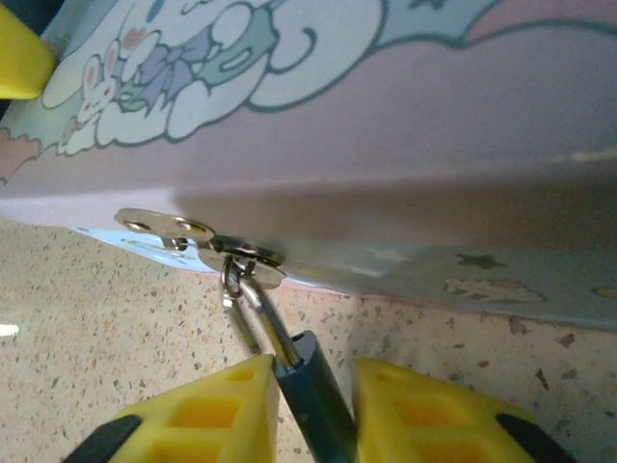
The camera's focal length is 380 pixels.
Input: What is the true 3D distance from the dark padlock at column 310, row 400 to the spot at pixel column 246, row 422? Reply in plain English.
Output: In the real scene, the dark padlock at column 310, row 400 and the spot at pixel column 246, row 422 are separated by 2.0 cm, point to point.
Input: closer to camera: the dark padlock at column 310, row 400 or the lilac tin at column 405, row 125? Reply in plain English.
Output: Between the dark padlock at column 310, row 400 and the lilac tin at column 405, row 125, the one that comes first in depth is the lilac tin.
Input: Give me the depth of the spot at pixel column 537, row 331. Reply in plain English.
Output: The range from the camera to the spot at pixel column 537, row 331 is 8.6 cm.
